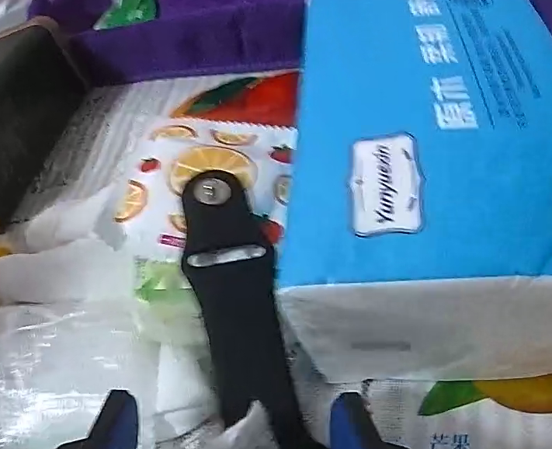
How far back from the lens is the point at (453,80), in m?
about 0.118 meters

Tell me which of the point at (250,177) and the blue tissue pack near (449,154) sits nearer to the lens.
the blue tissue pack near (449,154)

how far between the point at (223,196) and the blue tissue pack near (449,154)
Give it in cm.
about 7.2 centimeters

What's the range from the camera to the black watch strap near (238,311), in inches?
about 5.1 inches

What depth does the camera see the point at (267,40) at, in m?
about 0.233 meters

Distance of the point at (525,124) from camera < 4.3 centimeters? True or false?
false

